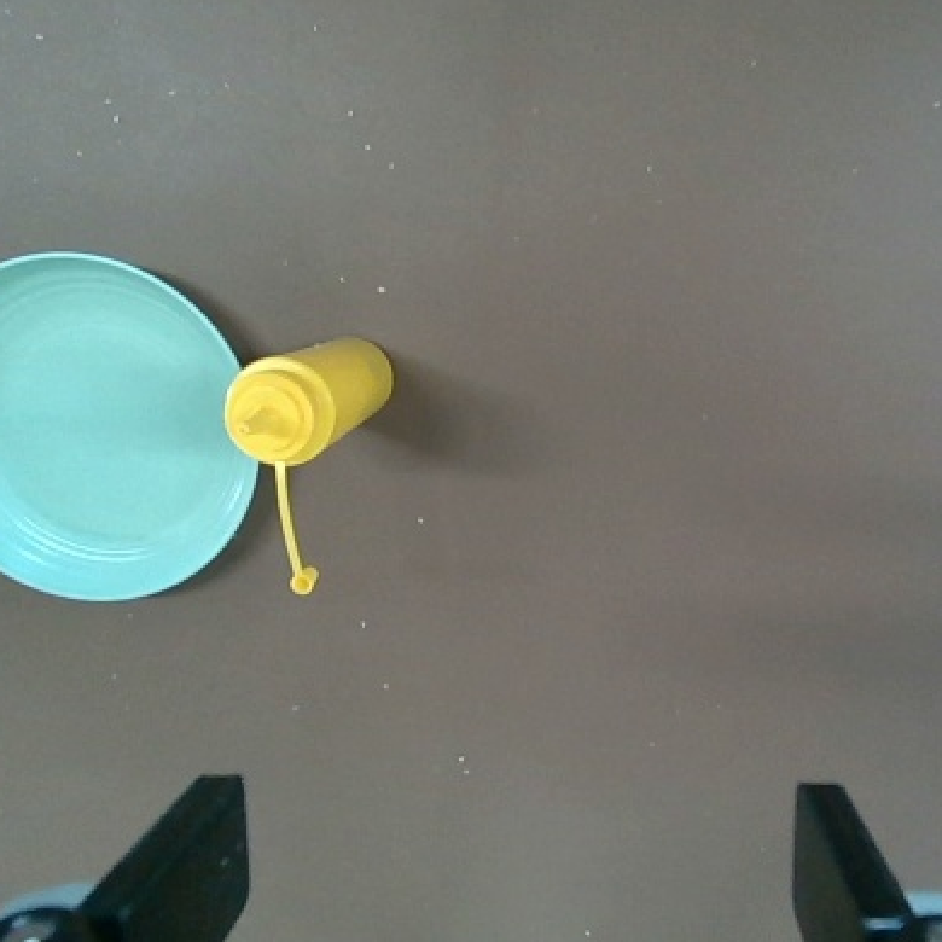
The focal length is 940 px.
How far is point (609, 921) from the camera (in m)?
0.62
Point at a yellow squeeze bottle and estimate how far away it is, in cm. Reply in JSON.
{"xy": [291, 404], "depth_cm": 39.5}
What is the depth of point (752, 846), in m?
0.61
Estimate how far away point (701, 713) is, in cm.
58.5
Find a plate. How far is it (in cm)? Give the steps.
Location: (66, 385)
Edges: (45, 255), (109, 599)
Size in the image = √((109 - 45)² + (599 - 255)²) = 350 px
True size ≈ 19.8 cm
Distance from the camera = focal length · true size / size in the image = 940 · 19.8 / 350 = 53.2 cm
